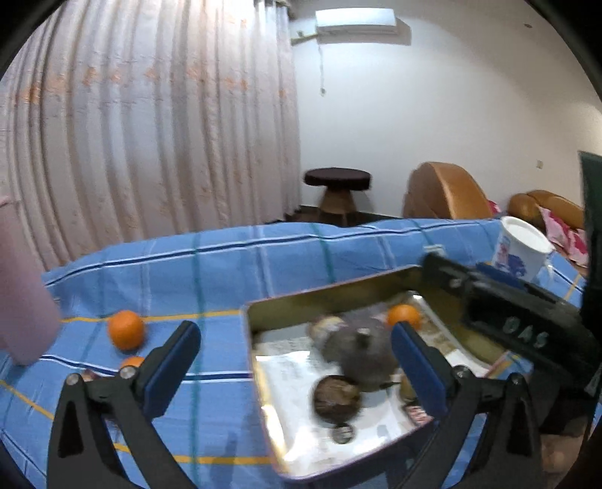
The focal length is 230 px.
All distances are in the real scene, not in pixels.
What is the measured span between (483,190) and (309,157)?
79.60 inches

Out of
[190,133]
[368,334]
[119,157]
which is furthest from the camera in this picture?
[190,133]

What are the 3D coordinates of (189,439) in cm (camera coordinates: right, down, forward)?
(-8.0, 13.9, 12.0)

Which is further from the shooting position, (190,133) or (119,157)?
(190,133)

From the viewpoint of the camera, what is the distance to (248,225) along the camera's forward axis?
176.0 cm

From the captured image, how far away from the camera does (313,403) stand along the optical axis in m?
0.141

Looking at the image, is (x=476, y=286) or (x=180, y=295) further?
(x=180, y=295)

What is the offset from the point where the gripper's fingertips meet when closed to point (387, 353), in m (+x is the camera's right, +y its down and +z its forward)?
(0.066, 0.034, 0.013)

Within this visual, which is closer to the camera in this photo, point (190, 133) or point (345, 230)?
point (345, 230)

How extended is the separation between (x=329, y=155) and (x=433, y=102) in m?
1.300

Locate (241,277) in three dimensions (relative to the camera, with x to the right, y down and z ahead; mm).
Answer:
(-61, 23, 258)

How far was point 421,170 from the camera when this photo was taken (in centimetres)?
138.8

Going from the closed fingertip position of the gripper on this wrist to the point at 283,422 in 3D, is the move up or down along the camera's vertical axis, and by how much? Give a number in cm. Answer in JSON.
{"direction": "down", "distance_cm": 9.0}

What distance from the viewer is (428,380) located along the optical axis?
0.067 metres

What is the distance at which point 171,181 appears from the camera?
102.4cm

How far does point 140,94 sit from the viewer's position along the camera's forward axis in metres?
0.685

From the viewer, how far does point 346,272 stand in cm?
26.6

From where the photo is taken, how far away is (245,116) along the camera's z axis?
1441 millimetres

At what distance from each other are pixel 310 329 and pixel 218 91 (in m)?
1.505

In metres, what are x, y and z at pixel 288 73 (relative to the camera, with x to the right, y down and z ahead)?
(-0.065, -1.832, 1.751)

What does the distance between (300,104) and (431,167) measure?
158.9 cm

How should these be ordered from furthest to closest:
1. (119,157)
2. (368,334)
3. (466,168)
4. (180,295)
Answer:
(466,168)
(119,157)
(180,295)
(368,334)

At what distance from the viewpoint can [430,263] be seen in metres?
0.130

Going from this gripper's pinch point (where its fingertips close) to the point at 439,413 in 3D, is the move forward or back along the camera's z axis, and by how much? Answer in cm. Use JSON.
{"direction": "back", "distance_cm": 7.6}

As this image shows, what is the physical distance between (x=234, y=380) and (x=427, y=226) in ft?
1.048

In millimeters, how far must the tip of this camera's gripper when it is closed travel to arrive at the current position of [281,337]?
97

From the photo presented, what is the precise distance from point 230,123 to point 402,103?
168.3 cm
